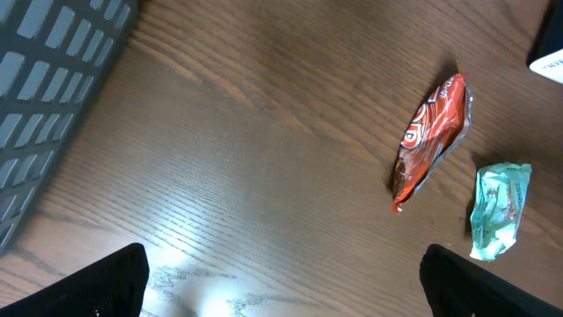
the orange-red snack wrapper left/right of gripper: right
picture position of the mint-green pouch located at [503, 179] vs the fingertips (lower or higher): higher
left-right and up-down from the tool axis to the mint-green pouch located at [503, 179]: right 24.2cm, down 8.4cm
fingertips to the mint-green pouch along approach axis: 20.0cm
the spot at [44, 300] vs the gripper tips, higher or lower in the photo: lower
